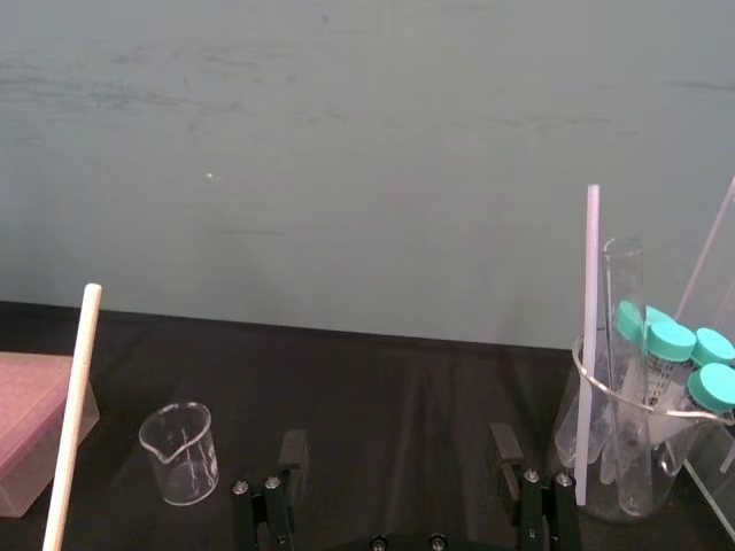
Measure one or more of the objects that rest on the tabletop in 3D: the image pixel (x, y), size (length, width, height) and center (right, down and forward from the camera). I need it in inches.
1. small glass beaker: [177, 437], [1.5, 1.5, 2.1], [-4.4, 4.3, 10.8] in

